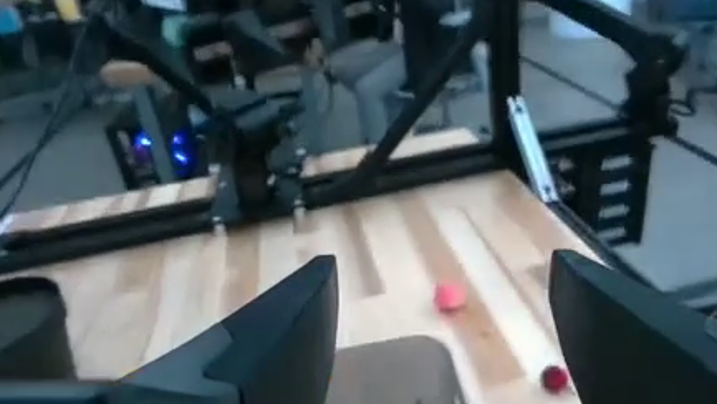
Between the spot at pixel 365,181 and the spot at pixel 312,247, the lens is nearest to the spot at pixel 312,247.
The nearer to the camera, of the spot at pixel 17,76 and the spot at pixel 80,308, is the spot at pixel 80,308.
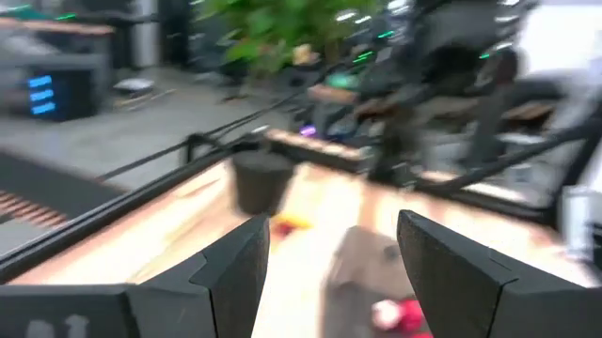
Between the spot at pixel 229,86 and the spot at pixel 539,252, the lens is nearest to the spot at pixel 539,252.
The nearer to the camera, of the spot at pixel 161,243 and the spot at pixel 554,248, is the spot at pixel 161,243.
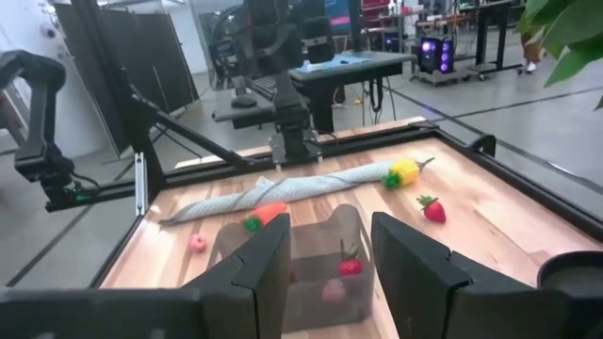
Between the spot at pixel 457,191 and the spot at pixel 41,247, the lens is nearest to the spot at pixel 457,191.
The nearer to the camera, of the spot at pixel 524,100 and the spot at pixel 251,202, is the spot at pixel 251,202.
